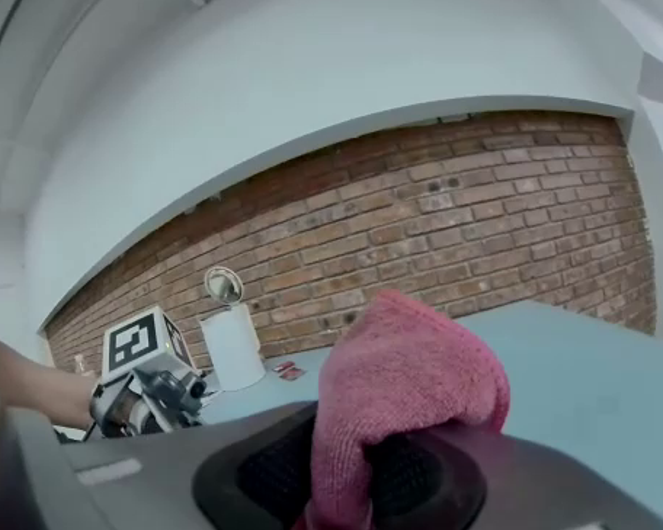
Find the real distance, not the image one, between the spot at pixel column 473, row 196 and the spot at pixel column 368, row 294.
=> 48.1 cm
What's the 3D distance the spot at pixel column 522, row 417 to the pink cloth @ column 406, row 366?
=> 27.7 cm
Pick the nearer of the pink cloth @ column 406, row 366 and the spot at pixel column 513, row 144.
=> the pink cloth @ column 406, row 366
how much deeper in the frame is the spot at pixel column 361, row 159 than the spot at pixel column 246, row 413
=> 32.6 cm
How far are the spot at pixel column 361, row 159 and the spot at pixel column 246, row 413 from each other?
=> 80.8 cm
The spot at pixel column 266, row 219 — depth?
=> 79.1 cm
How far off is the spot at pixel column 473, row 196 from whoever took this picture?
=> 63.8 cm
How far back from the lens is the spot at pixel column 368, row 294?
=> 70.6 cm
